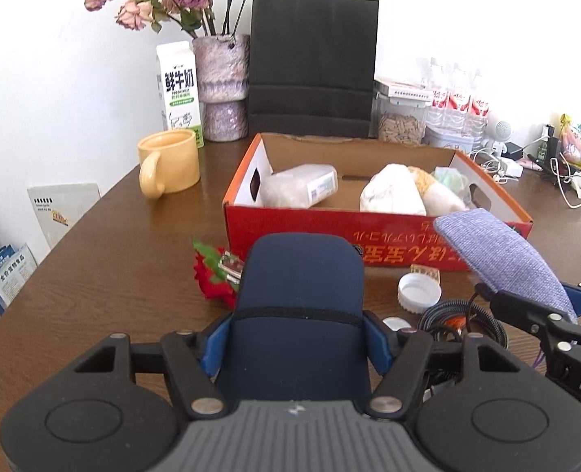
**Question:** Between the surface at (445, 322) and the surface at (225, 359), which is at greater depth?
**Answer:** surface at (445, 322)

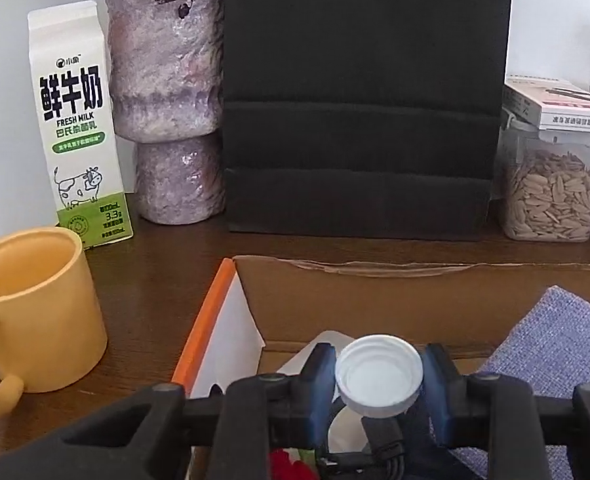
**Question:** Between the surface at (40, 253) and the surface at (260, 177), which is at greater depth?
**Answer:** surface at (260, 177)

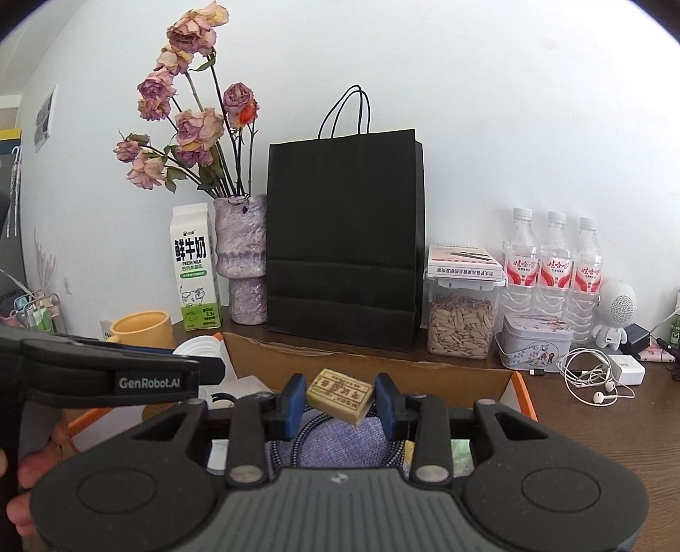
**Question:** Between the surface at (94, 466) and the surface at (180, 147), which is at greater depth?
**Answer:** surface at (180, 147)

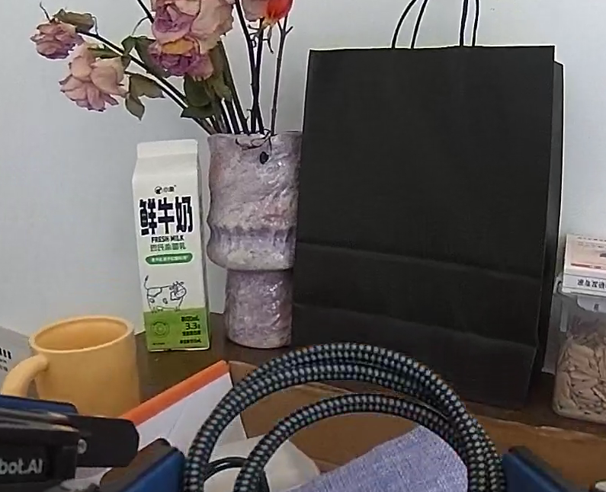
**Question:** Between the surface at (4, 215) and the surface at (465, 48), which is at greater depth?
**Answer:** surface at (4, 215)

